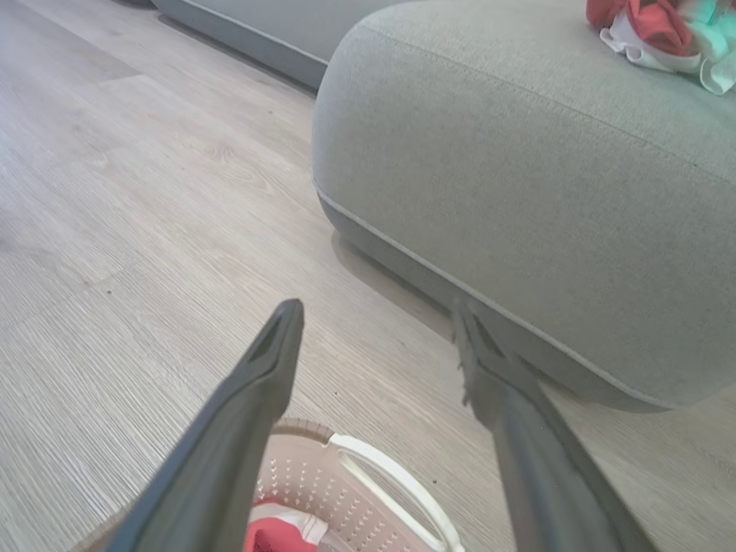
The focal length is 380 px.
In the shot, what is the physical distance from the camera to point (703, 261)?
30.5 cm

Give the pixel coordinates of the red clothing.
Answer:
[276, 535]

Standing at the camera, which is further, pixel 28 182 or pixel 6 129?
pixel 6 129

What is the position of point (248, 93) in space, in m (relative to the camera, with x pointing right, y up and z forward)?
(-0.326, 0.498, 1.019)

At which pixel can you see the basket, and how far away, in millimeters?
(307,480), 322 millimeters

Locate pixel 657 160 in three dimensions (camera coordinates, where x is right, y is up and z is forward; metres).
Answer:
(0.249, 0.099, 0.301)

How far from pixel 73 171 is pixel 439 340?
715mm

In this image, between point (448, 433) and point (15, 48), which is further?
point (15, 48)

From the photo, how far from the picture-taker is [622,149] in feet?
1.02

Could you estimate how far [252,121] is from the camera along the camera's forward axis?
917mm

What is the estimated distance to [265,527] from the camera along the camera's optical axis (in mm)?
302

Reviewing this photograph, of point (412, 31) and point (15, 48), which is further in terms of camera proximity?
point (15, 48)

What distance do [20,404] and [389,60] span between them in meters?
0.56

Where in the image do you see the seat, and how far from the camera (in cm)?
(574,192), 34.2 cm

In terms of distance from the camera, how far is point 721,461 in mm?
495

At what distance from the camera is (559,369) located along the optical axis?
0.47 meters

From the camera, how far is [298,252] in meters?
0.64

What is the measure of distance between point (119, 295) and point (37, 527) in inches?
10.90

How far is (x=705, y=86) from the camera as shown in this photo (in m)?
0.34

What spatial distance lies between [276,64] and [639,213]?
1072 millimetres
